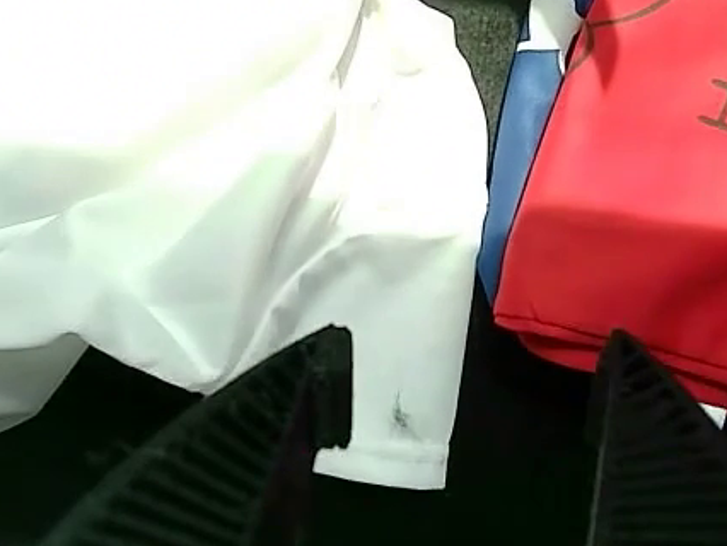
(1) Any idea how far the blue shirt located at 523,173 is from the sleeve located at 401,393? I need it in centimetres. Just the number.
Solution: 9.7
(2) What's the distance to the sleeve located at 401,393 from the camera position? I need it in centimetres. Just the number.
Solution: 30.4
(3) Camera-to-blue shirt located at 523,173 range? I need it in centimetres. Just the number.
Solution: 28.8
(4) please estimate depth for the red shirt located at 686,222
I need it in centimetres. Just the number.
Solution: 26.2
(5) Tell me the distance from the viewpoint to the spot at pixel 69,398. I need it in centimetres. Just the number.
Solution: 30.5
